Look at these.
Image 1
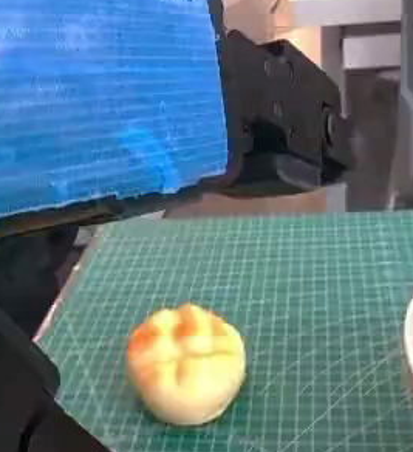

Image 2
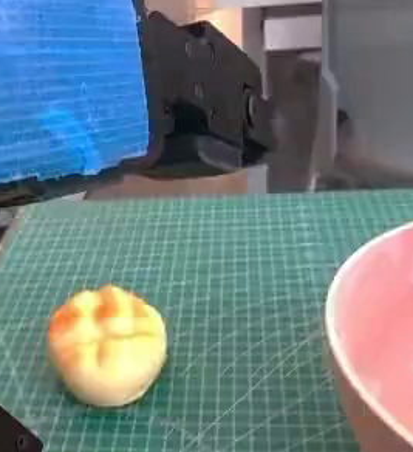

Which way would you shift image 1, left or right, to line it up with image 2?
left
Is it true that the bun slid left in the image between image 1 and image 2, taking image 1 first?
yes
